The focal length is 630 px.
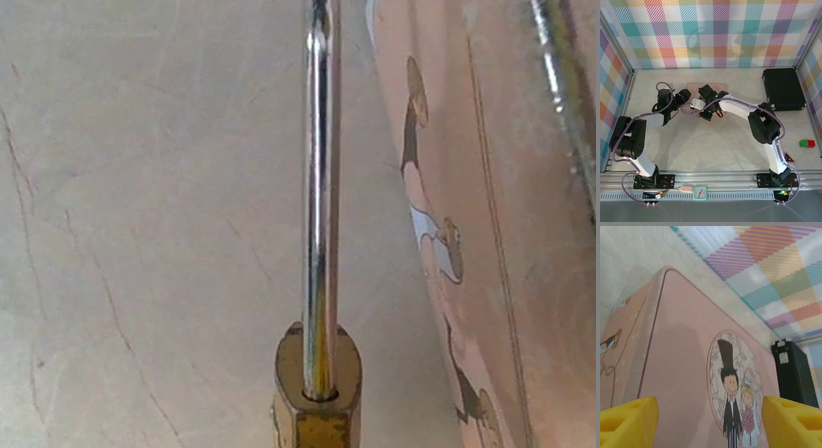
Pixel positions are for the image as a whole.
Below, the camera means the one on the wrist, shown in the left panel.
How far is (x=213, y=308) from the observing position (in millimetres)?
142

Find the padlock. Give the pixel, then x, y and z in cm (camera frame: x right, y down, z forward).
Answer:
(318,432), at (0.3, 2.8, 8.1)

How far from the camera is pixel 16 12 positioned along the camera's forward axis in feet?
0.49

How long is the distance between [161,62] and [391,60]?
0.180 feet

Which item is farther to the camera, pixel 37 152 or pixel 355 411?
pixel 37 152

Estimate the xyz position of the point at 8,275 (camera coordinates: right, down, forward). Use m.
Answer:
(-0.065, 0.012, 0.143)

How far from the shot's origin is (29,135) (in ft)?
0.48

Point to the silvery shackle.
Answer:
(318,146)

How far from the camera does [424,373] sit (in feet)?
0.46

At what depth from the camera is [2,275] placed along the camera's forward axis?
14.3 centimetres

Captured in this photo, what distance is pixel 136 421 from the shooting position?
0.14 meters

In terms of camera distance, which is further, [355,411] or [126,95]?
[126,95]

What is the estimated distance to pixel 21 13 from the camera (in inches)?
5.92

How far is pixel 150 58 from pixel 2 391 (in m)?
0.08

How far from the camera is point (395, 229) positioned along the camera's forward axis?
0.472ft

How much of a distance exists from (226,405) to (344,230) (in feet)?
0.16

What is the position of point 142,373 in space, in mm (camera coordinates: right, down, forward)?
(-35, 34, 140)

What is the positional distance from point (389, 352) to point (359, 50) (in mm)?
70

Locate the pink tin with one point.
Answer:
(563, 210)
